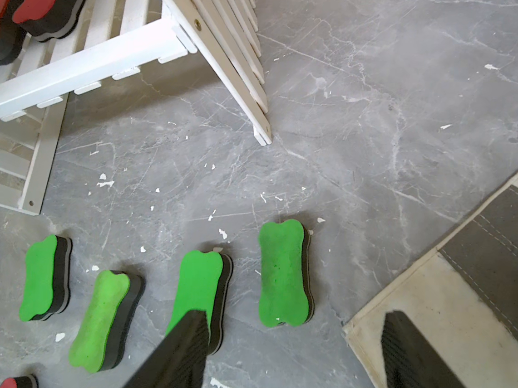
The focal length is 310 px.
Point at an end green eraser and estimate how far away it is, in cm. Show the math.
Position in the image: (48, 255)
Edge pixels: (26, 276), (68, 281)
Size in pixels = √((68 − 26)² + (281 − 276)²) = 42 px
Physical size ≈ 4.0 cm
Distance = focal length × physical size / size in pixels = 310 × 4.0 / 42 = 29.5 cm
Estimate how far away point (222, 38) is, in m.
0.226
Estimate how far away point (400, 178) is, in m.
0.256
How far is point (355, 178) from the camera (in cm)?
26.7
